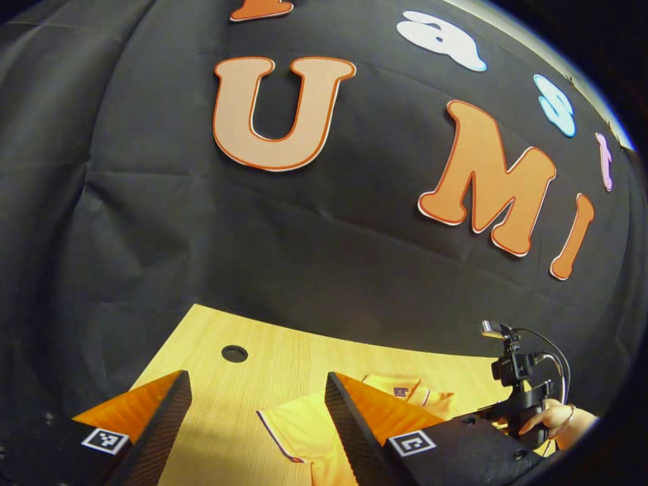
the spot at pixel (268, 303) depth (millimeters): 620
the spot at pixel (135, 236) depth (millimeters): 498
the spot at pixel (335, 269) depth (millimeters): 595
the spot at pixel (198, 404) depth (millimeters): 315
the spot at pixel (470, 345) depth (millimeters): 685
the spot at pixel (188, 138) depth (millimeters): 480
